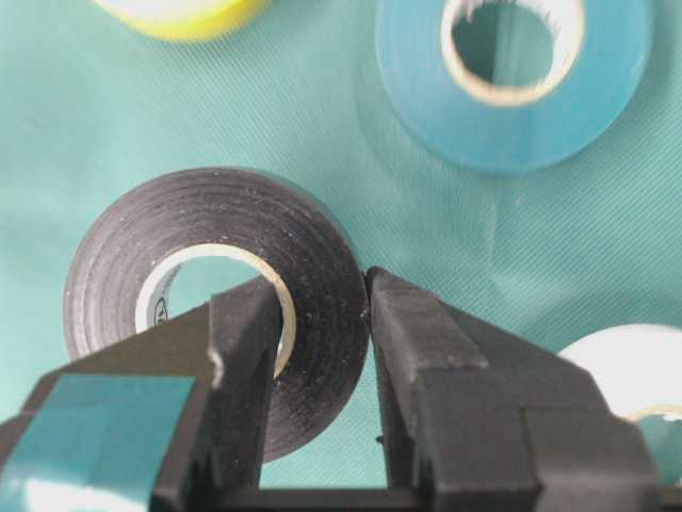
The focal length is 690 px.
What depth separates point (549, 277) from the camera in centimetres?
20.6

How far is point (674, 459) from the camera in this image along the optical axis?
0.676ft

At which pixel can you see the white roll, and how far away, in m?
[628, 368], 0.189 m

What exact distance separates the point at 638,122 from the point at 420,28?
2.77 inches

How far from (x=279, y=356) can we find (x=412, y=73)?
0.283 feet

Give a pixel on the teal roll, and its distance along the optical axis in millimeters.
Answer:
(512,76), 203 millimeters

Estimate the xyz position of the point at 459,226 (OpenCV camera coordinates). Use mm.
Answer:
(37, -12, 208)

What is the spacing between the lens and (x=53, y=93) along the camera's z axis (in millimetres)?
217

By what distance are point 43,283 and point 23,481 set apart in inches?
6.20

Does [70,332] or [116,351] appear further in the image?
[70,332]

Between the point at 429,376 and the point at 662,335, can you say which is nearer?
the point at 429,376

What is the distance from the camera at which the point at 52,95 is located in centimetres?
21.7

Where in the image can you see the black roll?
(214, 287)

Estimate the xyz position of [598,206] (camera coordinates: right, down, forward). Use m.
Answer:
(0.077, -0.017, 0.204)

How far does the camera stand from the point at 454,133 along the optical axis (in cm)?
18.8

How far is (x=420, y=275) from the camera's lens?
8.27 inches

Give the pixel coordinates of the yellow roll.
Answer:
(180, 15)

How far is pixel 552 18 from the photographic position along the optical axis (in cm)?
19.4

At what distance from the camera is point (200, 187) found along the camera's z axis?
0.498ft

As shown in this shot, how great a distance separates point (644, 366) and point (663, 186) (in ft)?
0.175
